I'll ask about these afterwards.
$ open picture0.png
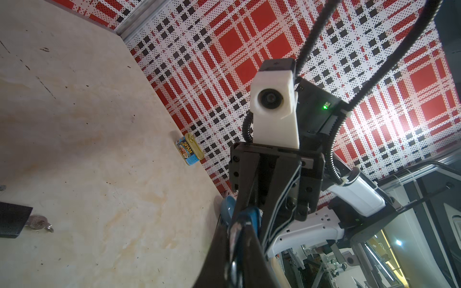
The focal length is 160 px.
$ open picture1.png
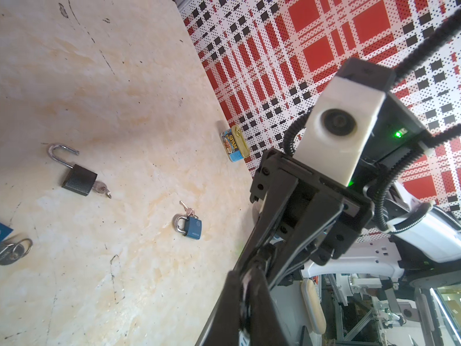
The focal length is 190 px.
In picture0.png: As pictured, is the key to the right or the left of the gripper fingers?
Left.
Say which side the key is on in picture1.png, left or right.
Left.
